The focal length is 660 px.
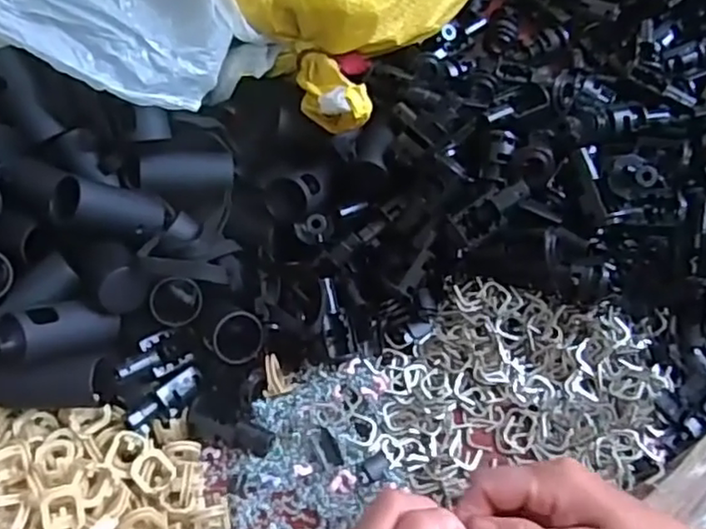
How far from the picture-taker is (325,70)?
1.445 ft

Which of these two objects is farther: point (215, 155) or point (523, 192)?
point (215, 155)

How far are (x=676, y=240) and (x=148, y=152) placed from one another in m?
0.341

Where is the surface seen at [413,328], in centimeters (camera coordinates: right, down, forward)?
(3.9, 4.1, 43.2)

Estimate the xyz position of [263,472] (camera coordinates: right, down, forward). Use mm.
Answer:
(-54, 126, 401)

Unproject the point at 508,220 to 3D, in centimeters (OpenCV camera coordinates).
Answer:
(9.6, -2.7, 41.3)

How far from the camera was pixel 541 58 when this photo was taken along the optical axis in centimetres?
52.8

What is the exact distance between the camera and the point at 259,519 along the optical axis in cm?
39.3

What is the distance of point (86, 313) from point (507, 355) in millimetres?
259

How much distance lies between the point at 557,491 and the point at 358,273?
0.593 ft

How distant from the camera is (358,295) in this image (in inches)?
16.75

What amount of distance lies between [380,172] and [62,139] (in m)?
0.204

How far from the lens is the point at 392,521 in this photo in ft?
0.987

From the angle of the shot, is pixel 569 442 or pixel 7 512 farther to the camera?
pixel 569 442

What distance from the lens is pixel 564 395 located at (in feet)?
1.359

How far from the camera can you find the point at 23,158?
415 mm

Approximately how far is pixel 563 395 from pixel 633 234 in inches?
4.40

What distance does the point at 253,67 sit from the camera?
44.4cm

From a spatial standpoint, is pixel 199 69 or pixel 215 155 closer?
pixel 199 69

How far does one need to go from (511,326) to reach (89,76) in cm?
29.8

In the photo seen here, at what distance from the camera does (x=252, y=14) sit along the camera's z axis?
39.6 cm
